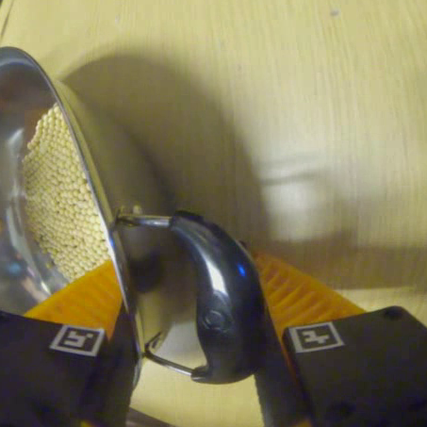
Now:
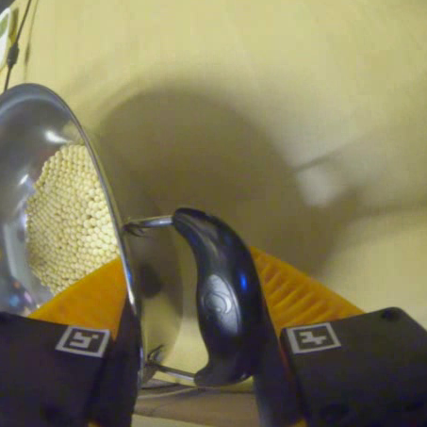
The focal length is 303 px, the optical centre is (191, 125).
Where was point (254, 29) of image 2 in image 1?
[226, 83]
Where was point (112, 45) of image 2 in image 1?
[68, 47]
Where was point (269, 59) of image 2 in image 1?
[231, 140]
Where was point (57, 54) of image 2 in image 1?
[25, 37]
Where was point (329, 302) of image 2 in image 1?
on the gripper
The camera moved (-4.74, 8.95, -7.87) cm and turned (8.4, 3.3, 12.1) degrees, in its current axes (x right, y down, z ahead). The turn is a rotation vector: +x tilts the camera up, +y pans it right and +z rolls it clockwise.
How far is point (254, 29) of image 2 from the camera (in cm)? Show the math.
Match in image 1: (226, 83)
Lens distortion: too large to triangulate
Estimated depth: about 24.7 cm
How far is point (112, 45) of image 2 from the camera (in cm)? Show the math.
Match in image 1: (68, 47)
Lens distortion: too large to triangulate
Estimated depth: about 33.7 cm
